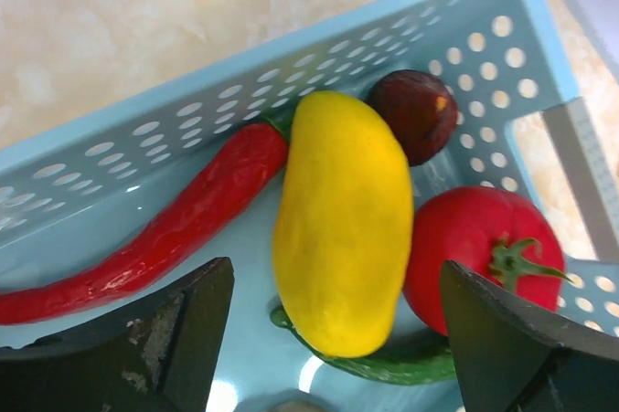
the basket located at x=478, y=43 vs the tomato located at x=481, y=227 nearest fingers: The tomato
finger-to-yellow fruit located at x=344, y=224 gap: 2.2 cm
